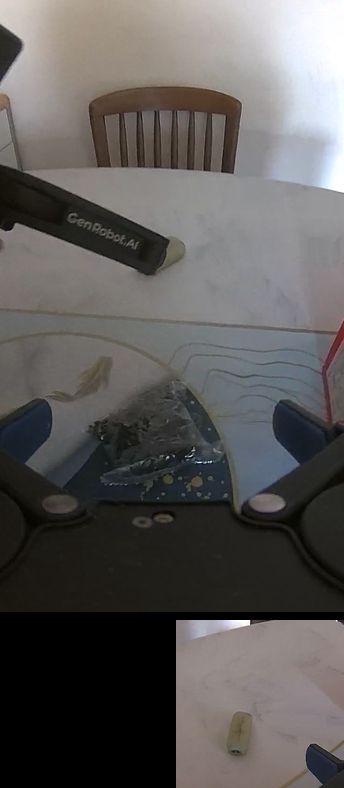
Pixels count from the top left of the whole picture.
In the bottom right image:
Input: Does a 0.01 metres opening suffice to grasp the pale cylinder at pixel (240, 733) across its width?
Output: no
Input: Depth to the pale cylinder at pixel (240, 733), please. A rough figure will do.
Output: 0.23 metres
